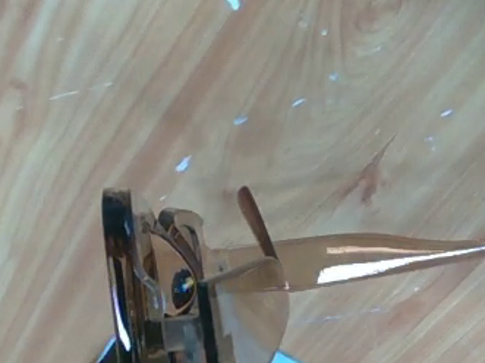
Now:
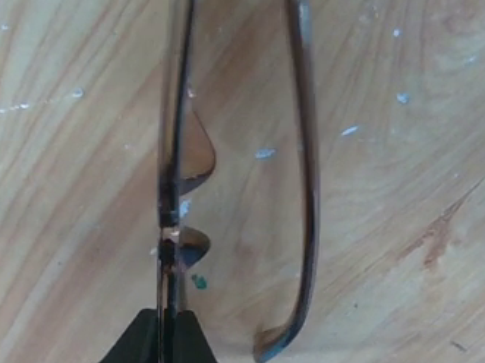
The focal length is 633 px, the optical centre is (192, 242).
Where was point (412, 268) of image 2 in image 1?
[353, 204]
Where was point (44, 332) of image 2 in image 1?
[84, 266]
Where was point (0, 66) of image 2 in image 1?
[57, 65]
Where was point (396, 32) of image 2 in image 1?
[324, 32]
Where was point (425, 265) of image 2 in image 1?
[363, 202]
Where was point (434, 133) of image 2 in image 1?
[357, 102]
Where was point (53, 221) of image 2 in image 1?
[91, 177]
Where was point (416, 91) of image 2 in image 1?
[342, 72]
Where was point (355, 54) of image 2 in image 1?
[297, 48]
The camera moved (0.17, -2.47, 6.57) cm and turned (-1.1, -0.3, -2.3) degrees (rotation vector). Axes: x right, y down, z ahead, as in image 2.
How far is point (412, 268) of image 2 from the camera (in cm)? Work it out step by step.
In image 1: (353, 204)
Lens distortion: small
Corrected for the turn = (353, 204) rotated by (1.1, 0.3, 2.3) degrees = (358, 198)
Parallax in y = 198 - 268 = -70 px
Pixels from centre = 198 - 242 = -44 px
Depth = (focal length × move down - pixels from centre × move ahead) / parallax = (633 × (-2.47) - (-44) × 6.57) / (-70) = (-1563.51 - (-289.08)) / (-70) = -1274.43 / (-70) = 18.2 cm
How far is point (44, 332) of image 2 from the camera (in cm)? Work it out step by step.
In image 1: (84, 266)
Lens distortion: small
Corrected for the turn = (84, 266) rotated by (1.1, 0.3, 2.3) degrees = (87, 250)
Parallax in y = 250 - 332 = -82 px
Pixels from centre = 250 - 242 = 8 px
Depth = (focal length × move down - pixels from centre × move ahead) / parallax = (633 × (-2.47) - 8 × 6.57) / (-82) = (-1563.51 - 52.56) / (-82) = -1616.07 / (-82) = 19.7 cm
